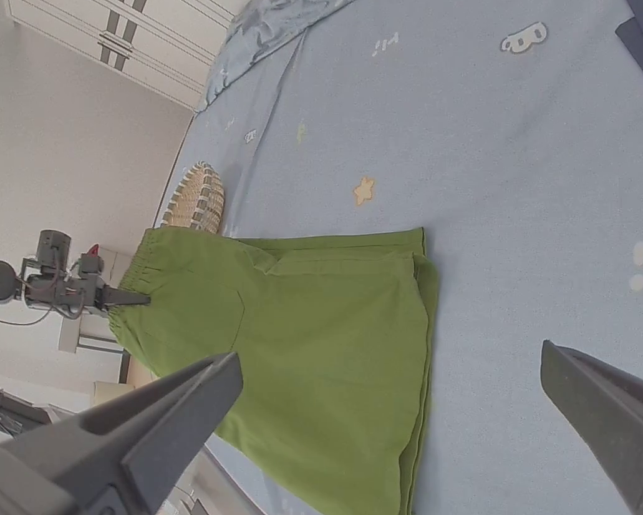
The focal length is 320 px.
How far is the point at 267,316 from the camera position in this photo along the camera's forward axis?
423 millimetres

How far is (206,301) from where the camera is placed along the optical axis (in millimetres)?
476

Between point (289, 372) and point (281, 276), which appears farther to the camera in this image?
point (281, 276)

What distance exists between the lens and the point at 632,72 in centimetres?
15.0

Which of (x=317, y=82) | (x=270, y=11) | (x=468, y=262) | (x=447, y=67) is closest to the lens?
(x=468, y=262)

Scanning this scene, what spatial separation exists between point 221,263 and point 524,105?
1.424 feet

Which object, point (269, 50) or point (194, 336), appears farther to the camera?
point (269, 50)

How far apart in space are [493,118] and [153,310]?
52.5 cm

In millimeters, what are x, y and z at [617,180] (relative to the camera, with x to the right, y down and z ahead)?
(204, -46, 161)

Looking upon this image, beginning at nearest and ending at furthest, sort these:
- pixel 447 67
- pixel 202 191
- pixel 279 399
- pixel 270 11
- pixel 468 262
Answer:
pixel 468 262 < pixel 447 67 < pixel 279 399 < pixel 202 191 < pixel 270 11

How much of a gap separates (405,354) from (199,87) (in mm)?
2377

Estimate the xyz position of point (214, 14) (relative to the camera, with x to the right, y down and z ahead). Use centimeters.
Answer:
(-59.3, -117.1, 132.3)

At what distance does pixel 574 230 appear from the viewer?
0.183 meters

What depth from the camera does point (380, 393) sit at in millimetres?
281

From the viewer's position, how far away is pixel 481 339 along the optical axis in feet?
0.746

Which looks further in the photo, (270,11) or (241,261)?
(270,11)

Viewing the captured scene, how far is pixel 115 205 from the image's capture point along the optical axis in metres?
2.976

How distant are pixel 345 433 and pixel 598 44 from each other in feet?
1.387

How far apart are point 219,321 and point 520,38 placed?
511 mm

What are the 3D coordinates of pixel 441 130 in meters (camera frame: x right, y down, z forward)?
(0.120, -0.128, 0.296)

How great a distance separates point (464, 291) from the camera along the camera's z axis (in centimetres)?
24.6

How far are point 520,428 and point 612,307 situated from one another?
4.11 inches

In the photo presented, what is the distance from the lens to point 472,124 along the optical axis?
10.51 inches
